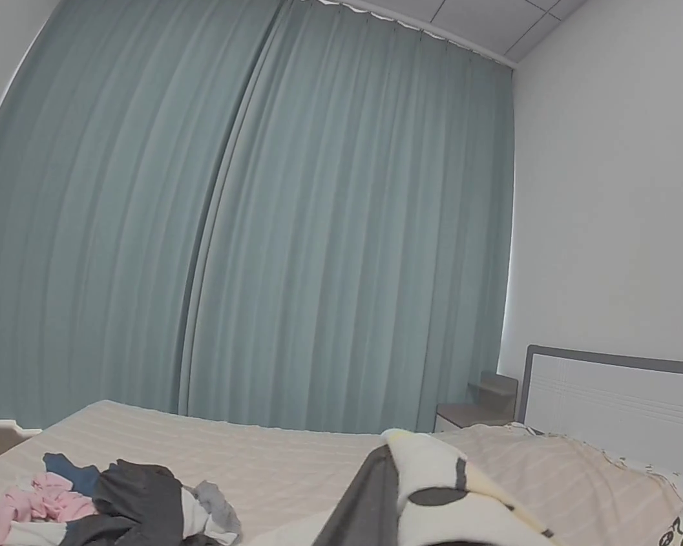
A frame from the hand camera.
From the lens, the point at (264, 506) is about 0.73m away.
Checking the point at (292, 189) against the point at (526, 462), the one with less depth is the point at (526, 462).
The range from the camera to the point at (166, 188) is 1.60m.
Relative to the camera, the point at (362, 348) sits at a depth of 1.71m.
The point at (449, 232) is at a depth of 1.87m.
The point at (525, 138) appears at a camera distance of 1.89m.
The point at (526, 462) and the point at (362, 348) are 0.97m apart.
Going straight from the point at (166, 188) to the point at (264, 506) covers 1.49m.
